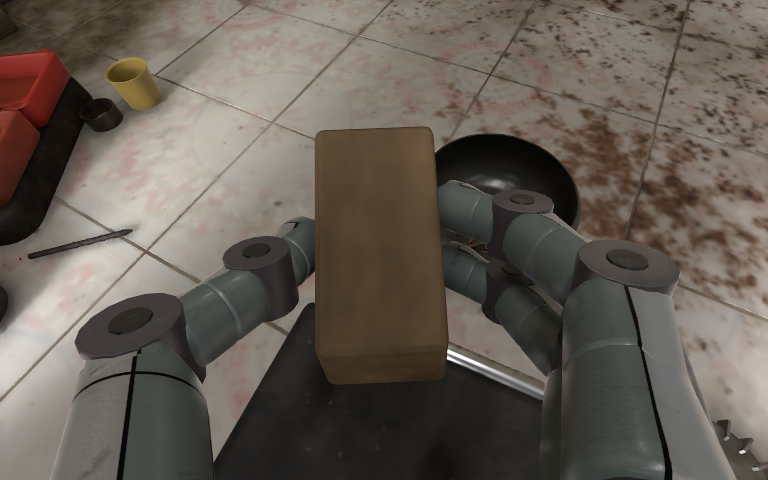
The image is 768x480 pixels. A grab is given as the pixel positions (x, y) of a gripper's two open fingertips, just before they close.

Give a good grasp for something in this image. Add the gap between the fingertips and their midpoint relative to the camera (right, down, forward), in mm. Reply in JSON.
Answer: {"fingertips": [[111, 95], [159, 74]], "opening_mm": 90, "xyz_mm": [-455, -286, 681]}

